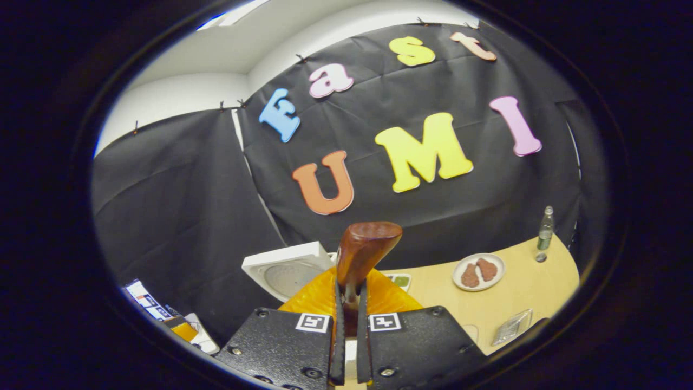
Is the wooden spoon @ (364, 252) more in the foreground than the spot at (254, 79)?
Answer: yes
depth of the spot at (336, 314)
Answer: 0.073 meters
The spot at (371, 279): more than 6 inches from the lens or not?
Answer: no
